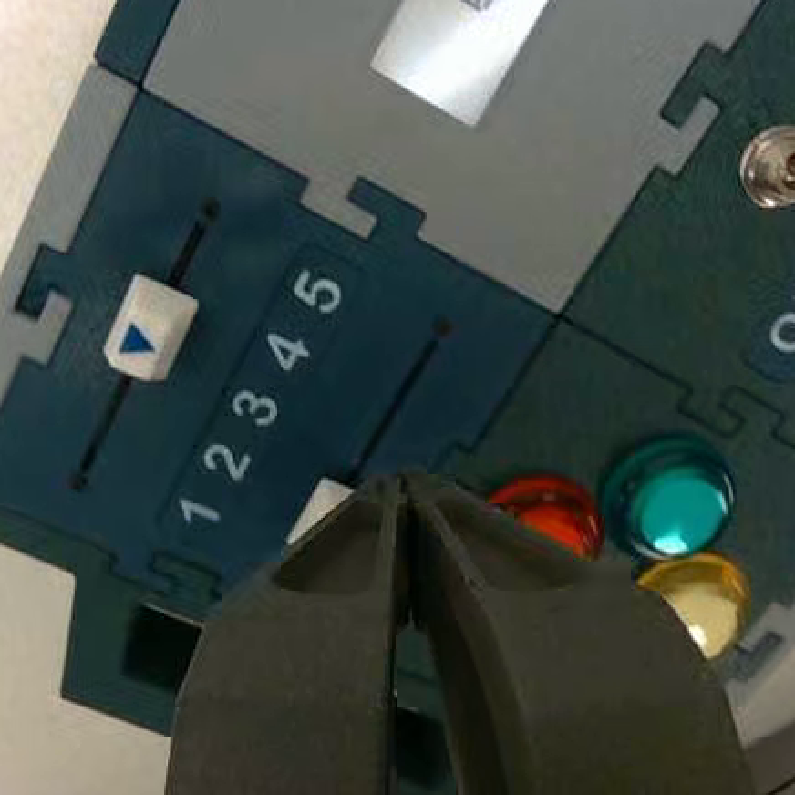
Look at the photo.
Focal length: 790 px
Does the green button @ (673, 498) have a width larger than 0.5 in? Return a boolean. true
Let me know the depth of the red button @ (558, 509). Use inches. 7.3
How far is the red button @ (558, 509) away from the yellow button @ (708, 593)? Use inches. 1.8
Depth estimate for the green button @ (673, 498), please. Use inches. 7.2
